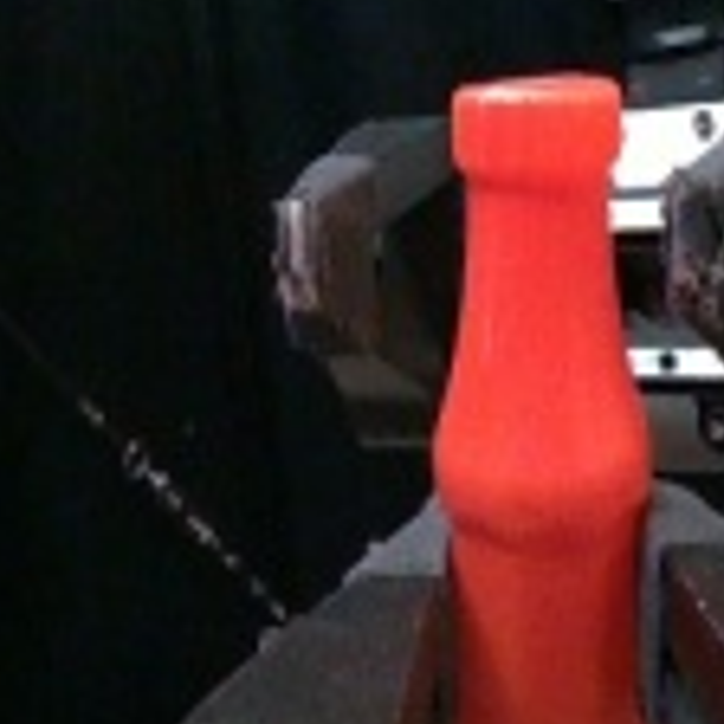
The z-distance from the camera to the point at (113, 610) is 24.2 inches.
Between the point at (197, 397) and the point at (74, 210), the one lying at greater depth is the point at (197, 397).
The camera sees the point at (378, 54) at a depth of 25.4 inches.
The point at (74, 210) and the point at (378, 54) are 7.7 inches apart.
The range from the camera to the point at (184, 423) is 26.4 inches.
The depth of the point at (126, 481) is 24.8 inches.
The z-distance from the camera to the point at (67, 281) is 23.1 inches.
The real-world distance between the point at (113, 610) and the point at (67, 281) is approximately 5.8 inches.
